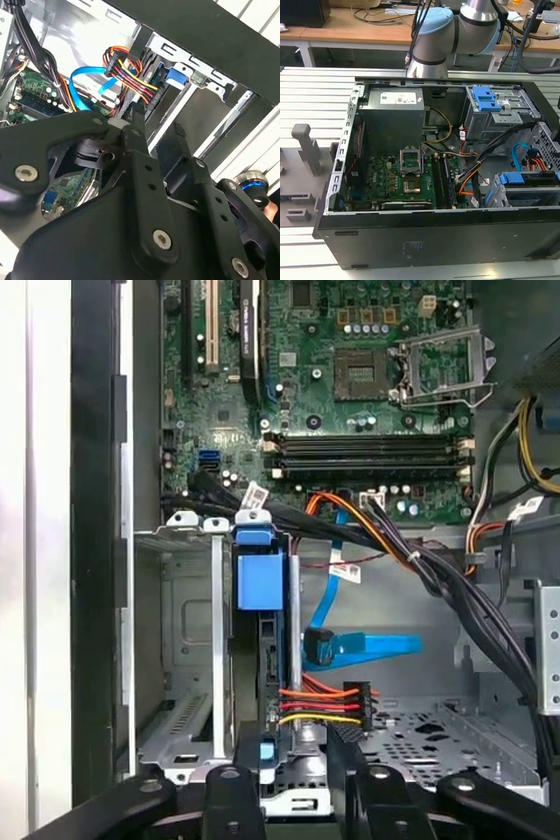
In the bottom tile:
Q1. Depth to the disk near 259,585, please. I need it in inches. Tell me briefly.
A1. Along the camera's viewing axis, the disk near 259,585 is 8.7 in out.

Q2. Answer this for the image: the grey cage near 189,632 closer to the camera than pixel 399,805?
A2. no

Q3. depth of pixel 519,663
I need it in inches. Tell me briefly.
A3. The depth of pixel 519,663 is 10.1 in.

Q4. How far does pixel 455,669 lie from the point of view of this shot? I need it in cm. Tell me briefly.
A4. Relative to the camera, pixel 455,669 sits at a depth of 38.0 cm.

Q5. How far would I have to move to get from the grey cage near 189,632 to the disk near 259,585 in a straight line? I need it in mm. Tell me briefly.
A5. distance from the grey cage near 189,632 to the disk near 259,585 is roughly 172 mm

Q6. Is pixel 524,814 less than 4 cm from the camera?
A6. no

